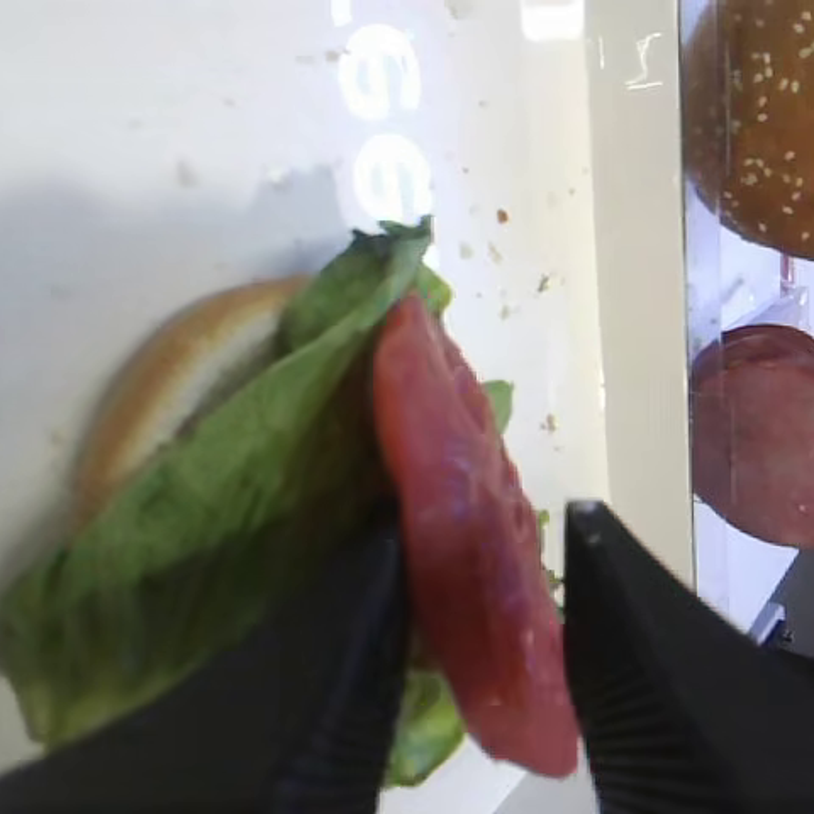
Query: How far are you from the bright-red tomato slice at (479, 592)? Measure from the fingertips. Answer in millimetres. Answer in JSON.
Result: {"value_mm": 13}
